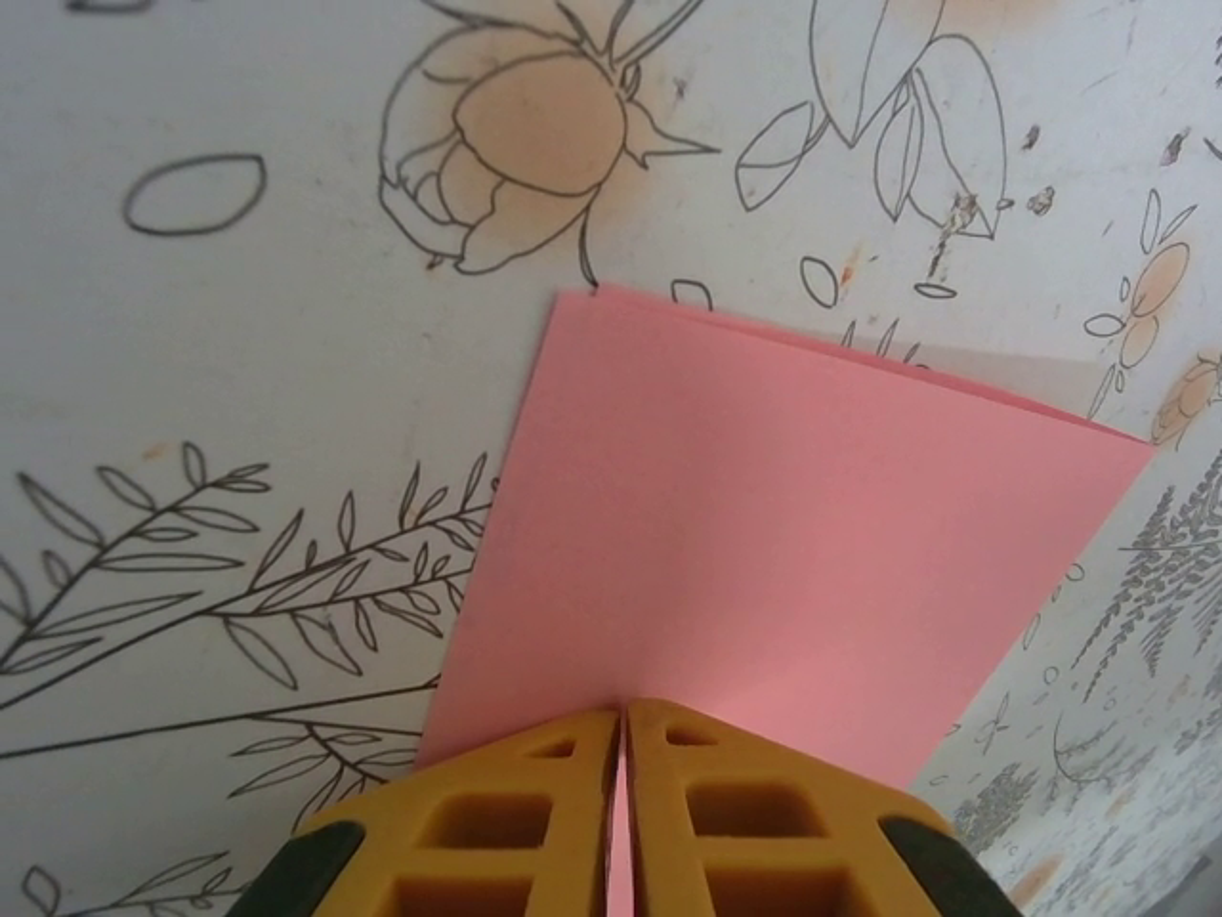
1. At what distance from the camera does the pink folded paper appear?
9.4 cm
